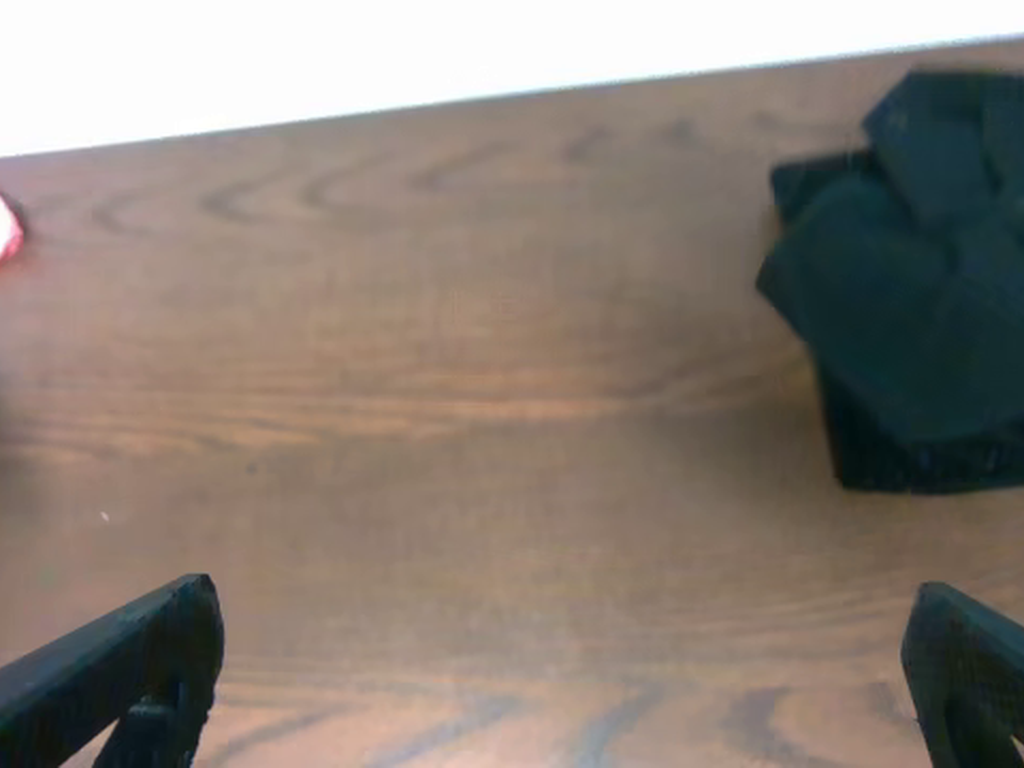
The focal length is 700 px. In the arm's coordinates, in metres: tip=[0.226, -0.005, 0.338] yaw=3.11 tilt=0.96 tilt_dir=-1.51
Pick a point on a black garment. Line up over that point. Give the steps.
Black garment: at (984, 248)
Going straight down, the gripper lands at: (644, 745)
Offset right in the picture ≈ 0.202 m
Offset up in the picture ≈ 0.233 m
Picture right, in the arm's axes = (cos(yaw), sin(yaw)) = (cos(3.11), sin(3.11)) = (-1.000, 0.032)
Picture up, in the arm's axes = (-sin(yaw), cos(yaw)) = (-0.032, -1.000)
Move = offset right * picture right + offset up * picture up = 0.202 * (-1.000, 0.032) + 0.233 * (-0.032, -1.000) = (-0.209, -0.227) m
Goal = tip + move = (0.226, -0.005) + (-0.209, -0.227) = (0.017, -0.232) m
Length of the move = sqrt((-0.209)^2 + (-0.227)^2) = 0.309 m
Lined up to begin with (within 0.02 m)? 0.309 >= 0.02, so no
